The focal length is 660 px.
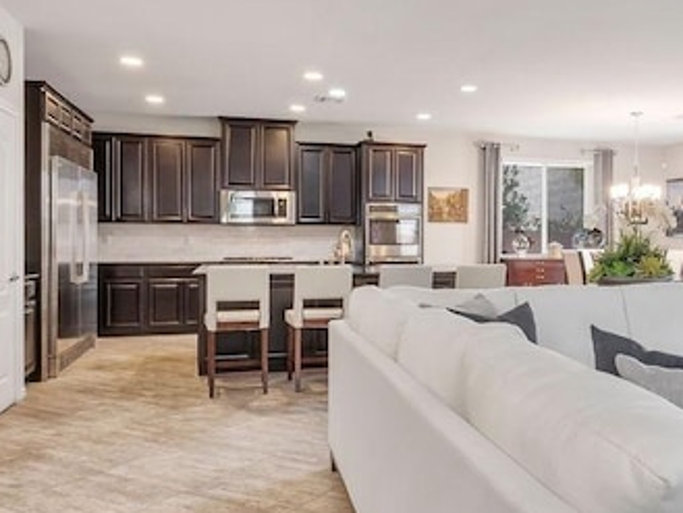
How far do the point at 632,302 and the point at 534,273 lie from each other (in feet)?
17.7

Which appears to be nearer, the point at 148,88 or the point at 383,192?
the point at 148,88

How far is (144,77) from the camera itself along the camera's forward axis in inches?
259

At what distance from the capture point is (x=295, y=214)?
858 cm

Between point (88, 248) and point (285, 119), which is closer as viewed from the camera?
point (88, 248)

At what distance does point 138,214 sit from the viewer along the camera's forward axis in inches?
331

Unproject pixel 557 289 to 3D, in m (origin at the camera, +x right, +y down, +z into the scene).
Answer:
(1.16, 0.18, 3.41)

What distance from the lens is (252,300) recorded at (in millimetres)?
5409

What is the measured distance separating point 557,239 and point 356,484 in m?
7.73

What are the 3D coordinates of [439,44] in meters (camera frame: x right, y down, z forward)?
(0.76, -1.62, 4.98)

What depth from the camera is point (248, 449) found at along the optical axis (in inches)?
151

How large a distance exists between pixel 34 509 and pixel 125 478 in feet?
1.40

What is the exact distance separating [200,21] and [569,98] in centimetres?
378

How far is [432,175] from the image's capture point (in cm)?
911

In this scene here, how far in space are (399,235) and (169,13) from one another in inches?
175

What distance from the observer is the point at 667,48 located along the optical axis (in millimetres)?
4702

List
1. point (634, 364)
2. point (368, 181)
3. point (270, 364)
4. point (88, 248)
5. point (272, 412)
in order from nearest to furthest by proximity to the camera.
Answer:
point (634, 364) → point (272, 412) → point (270, 364) → point (88, 248) → point (368, 181)

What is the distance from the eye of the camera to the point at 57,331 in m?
6.08

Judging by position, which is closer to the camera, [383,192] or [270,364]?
[270,364]

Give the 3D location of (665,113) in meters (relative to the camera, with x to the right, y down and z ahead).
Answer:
(3.69, -1.64, 7.04)

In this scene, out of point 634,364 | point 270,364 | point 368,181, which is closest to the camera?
point 634,364

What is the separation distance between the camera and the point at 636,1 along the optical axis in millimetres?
3814

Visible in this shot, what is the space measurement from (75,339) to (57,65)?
2438mm
